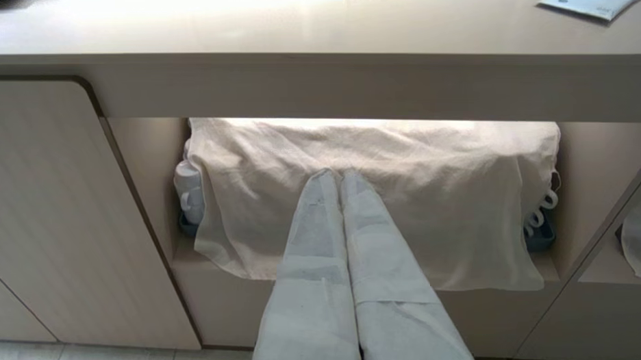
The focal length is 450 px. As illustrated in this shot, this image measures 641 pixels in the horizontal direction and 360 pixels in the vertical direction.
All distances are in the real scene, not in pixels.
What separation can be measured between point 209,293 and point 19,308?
20.08 inches

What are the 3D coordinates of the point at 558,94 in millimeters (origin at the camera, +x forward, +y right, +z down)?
(593, 306, -110)

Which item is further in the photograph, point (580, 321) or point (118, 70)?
point (580, 321)

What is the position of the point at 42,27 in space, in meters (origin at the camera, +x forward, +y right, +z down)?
(0.629, -0.401, -0.220)

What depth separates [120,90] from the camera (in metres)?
0.608

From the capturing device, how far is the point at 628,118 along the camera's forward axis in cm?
62.1

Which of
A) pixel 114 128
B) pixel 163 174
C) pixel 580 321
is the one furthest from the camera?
pixel 580 321

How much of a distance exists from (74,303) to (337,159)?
2.365 feet

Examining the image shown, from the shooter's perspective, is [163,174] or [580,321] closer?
[163,174]

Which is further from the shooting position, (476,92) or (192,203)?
(192,203)

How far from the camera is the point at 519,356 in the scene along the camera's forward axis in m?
1.141

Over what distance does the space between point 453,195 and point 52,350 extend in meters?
1.159

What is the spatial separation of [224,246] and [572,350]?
0.895 m

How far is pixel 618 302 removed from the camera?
940 mm

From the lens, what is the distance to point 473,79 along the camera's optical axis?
0.580 metres

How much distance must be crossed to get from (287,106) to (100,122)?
0.907ft

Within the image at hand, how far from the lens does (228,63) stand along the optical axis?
1.871 ft

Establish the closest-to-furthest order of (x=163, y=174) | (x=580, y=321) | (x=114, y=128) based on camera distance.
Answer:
(x=114, y=128)
(x=163, y=174)
(x=580, y=321)

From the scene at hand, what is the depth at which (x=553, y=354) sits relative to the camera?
1.124 metres

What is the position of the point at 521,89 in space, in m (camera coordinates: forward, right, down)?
(0.588, 0.256, -0.115)

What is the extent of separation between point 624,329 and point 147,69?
1.134 metres

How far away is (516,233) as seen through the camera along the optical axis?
876mm

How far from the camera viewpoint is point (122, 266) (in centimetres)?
89.4
